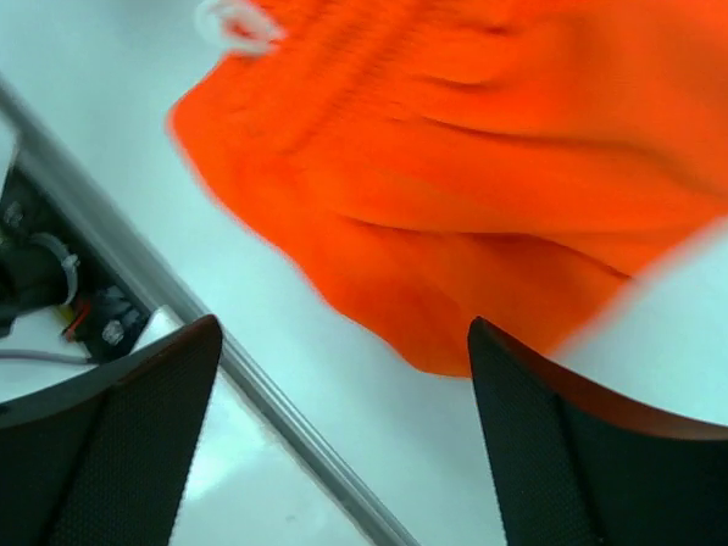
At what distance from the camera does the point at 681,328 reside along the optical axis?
0.223 m

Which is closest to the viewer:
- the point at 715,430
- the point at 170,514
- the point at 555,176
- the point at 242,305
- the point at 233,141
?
the point at 715,430

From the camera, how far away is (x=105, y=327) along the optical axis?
413mm

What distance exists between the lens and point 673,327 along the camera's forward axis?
22.5cm

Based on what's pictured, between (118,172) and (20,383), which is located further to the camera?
(20,383)

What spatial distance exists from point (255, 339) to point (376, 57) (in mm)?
215

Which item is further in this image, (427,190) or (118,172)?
(118,172)

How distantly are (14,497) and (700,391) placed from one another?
0.873 feet

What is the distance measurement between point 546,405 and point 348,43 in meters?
0.187

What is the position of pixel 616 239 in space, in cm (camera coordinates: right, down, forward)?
(11.1, -1.5, 20.8)

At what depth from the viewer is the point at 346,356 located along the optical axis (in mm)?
317

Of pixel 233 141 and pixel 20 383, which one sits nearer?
pixel 233 141

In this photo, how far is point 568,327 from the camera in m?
0.230

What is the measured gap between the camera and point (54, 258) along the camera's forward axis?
0.398 metres

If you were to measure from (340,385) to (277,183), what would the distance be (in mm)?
141

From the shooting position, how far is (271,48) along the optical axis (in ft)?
0.786

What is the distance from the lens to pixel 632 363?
9.33 inches

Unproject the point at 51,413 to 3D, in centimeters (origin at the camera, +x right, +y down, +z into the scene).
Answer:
(-5.0, 2.2, 7.5)

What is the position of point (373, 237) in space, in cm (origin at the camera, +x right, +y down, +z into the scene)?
(0.5, -1.9, 26.0)

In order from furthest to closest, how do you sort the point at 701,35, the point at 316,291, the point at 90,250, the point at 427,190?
the point at 90,250, the point at 316,291, the point at 427,190, the point at 701,35

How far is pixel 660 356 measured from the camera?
231 millimetres

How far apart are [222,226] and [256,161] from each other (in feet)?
0.244

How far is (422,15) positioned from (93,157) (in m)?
0.300
